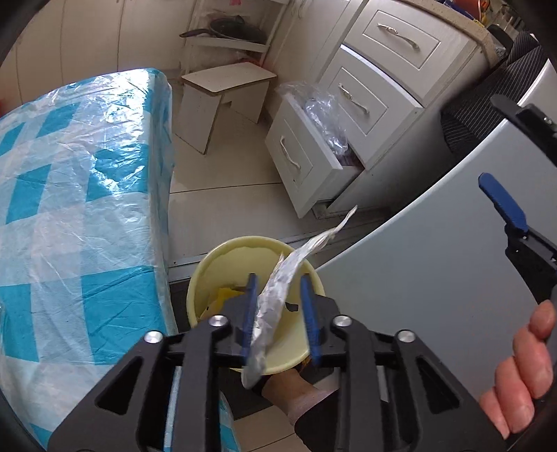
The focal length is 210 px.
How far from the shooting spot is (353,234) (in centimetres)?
79.8

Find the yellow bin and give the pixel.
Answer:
[209, 275]

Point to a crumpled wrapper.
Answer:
(279, 299)

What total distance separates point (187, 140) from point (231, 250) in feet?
1.94

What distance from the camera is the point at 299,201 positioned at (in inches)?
23.63

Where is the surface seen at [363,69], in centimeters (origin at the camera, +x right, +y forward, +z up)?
(22.2, 40.3, 40.0)

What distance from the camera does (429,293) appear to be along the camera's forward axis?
0.823ft

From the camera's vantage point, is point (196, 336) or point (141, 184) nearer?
point (196, 336)

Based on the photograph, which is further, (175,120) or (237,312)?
(175,120)

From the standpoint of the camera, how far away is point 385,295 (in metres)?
0.33

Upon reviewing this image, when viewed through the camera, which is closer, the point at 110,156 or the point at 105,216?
the point at 105,216

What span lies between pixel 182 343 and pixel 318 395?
315 mm

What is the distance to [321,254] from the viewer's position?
0.70 m

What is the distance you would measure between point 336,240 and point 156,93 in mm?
697

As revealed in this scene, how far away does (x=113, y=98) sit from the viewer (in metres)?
0.17

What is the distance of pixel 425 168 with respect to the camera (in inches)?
21.58

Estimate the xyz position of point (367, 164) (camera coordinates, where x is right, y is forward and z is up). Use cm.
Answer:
(22.5, 48.5, 15.2)

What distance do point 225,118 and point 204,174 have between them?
0.36 meters

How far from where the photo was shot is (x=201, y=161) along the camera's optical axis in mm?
703

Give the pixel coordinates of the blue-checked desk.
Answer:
(80, 208)
